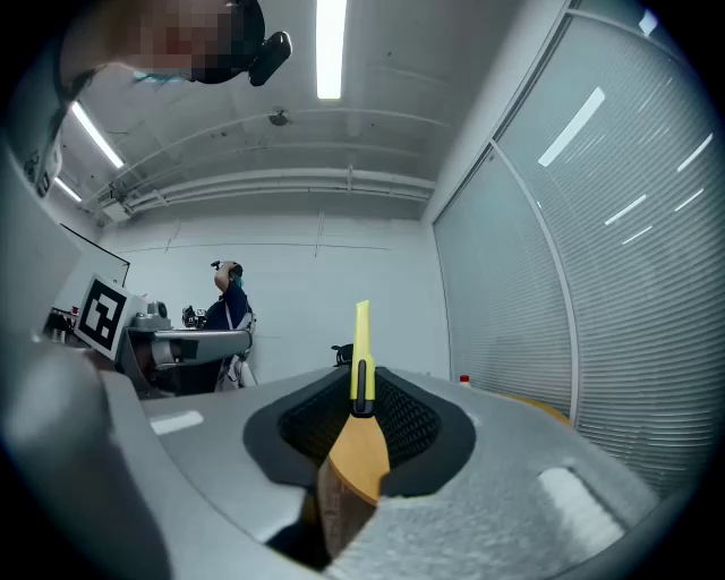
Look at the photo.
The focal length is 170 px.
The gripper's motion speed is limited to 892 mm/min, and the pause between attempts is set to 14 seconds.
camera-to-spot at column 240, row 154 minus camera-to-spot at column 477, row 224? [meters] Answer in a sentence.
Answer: It's 0.67 metres deeper.
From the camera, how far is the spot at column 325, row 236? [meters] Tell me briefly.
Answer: Close to 1.93 metres.
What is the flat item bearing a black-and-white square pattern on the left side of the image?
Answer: It is a fiducial marker, similar to those used for visual tracking.
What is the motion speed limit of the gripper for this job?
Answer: The motion speed limit of the gripper is 892 mm/min.
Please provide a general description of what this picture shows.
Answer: The picture shows a wide-angle view from a gripper in a white-walled room, with an implement in front of the camera and people in the surroundings.
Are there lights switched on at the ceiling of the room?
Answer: Yes, bright lights are switched on at the ceiling.
